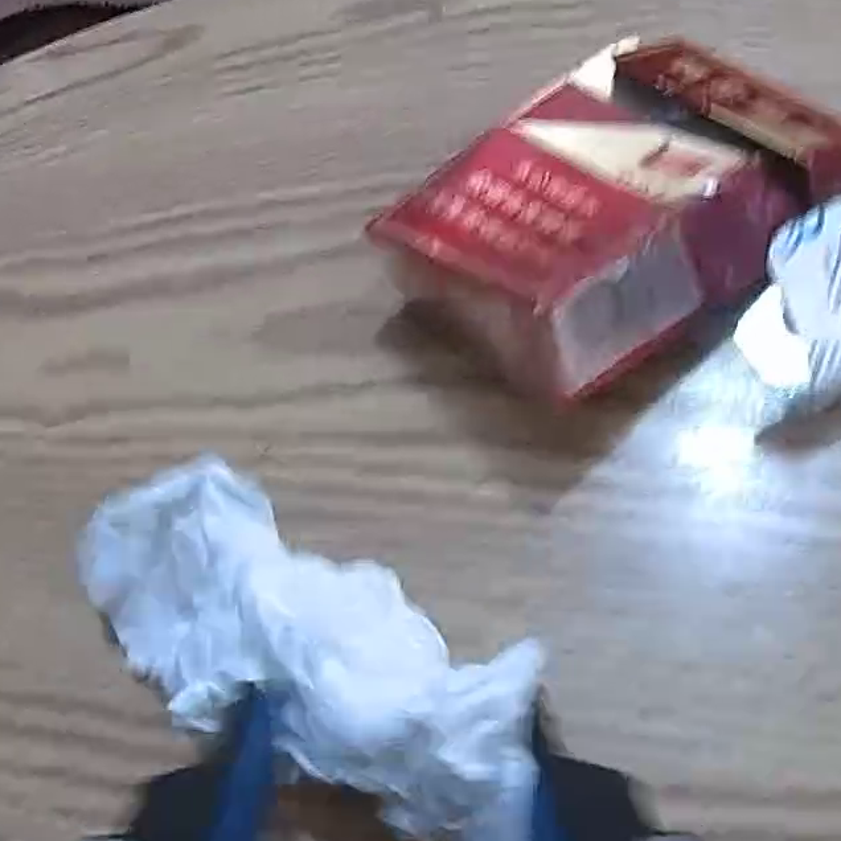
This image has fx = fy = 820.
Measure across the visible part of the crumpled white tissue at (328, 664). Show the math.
True size ≈ 3.4 cm
Edges: (281, 747), (385, 567)
Size in the image = sqrt((385 - 281)^2 + (747 - 567)^2) = 208 px
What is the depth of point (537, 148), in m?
0.155
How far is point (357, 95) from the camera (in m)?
0.223
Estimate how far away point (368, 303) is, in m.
0.181
